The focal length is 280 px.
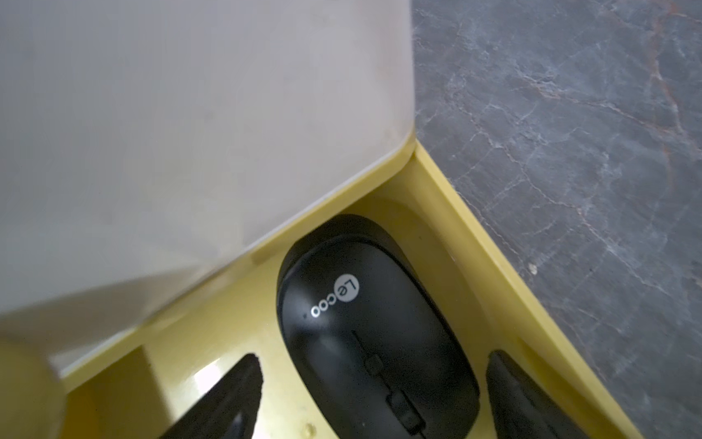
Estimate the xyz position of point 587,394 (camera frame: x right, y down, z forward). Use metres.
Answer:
(0.060, 0.041, 0.068)

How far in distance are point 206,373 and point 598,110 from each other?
9.19 inches

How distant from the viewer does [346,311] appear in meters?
0.101

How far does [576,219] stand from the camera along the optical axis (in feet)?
0.409

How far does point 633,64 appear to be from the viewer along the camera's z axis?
13.6 cm

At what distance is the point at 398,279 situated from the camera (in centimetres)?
10.2

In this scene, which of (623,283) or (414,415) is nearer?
(414,415)

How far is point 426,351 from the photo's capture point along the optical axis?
3.77 inches

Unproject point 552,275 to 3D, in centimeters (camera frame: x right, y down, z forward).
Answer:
(9.2, 2.4, 12.1)

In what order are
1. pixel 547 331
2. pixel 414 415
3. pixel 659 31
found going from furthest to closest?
pixel 659 31
pixel 414 415
pixel 547 331

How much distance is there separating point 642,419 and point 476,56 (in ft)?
0.576

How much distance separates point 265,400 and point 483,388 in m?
0.099

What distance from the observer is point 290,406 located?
13.1 centimetres

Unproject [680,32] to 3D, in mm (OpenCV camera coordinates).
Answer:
(175, -92, 134)

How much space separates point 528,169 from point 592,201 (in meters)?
0.031

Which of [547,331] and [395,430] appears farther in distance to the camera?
[395,430]

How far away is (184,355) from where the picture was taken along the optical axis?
14.7 centimetres

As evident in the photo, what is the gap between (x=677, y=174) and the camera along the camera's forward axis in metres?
0.119

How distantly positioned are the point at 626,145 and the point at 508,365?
12.3 cm

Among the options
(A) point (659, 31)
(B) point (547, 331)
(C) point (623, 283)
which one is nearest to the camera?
(B) point (547, 331)

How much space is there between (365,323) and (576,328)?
0.093 meters

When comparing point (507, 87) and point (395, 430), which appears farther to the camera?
point (507, 87)

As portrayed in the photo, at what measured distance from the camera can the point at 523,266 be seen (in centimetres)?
12.5
